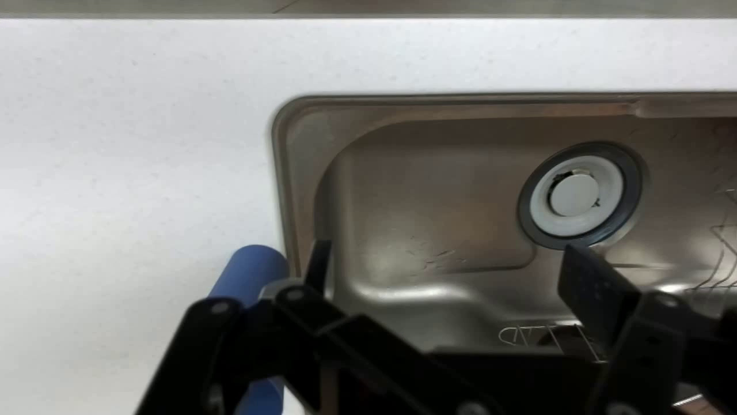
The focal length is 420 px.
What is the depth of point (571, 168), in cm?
64.3
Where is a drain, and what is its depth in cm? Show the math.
Pixel: (579, 196)
Endpoints: (518, 204), (641, 185)
Apparent size = √((641 - 518)² + (204 - 185)²) = 124 px
Physical size ≈ 19.2 cm
Depth = focal length × physical size / apparent size = 420 × 19.2 / 124 = 65.0 cm
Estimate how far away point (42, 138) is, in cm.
34.8
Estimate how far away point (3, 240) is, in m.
0.395
